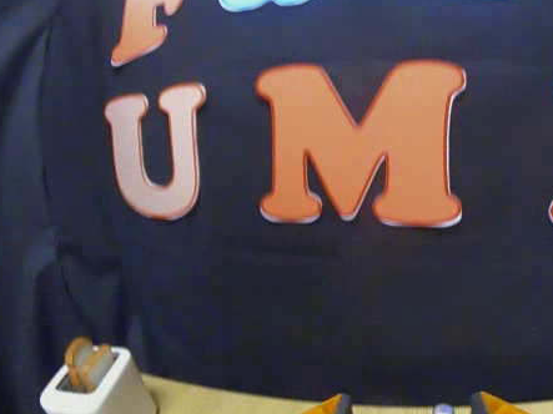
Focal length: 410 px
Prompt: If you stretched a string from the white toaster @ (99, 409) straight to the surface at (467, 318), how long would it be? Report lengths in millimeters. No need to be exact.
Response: 642

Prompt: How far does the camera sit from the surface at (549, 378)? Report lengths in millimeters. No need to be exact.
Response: 604

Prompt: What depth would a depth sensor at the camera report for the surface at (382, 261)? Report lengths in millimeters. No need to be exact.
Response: 677

